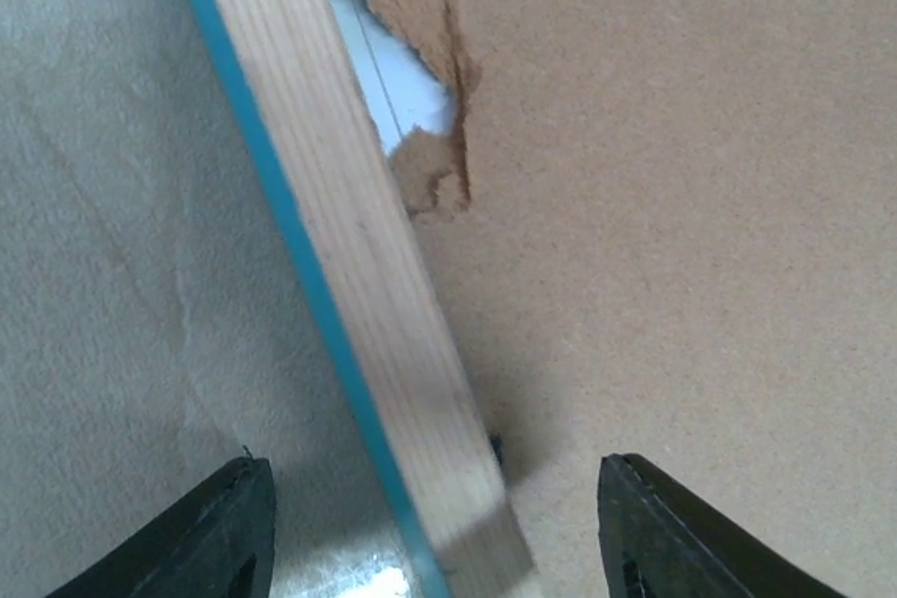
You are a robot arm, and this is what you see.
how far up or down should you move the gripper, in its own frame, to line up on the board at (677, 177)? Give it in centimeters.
up 3.4 centimetres
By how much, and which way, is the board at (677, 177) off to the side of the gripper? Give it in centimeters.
right 5.1 centimetres
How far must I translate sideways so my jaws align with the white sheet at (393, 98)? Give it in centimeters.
left 0.7 centimetres
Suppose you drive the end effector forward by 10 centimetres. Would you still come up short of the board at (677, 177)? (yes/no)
no
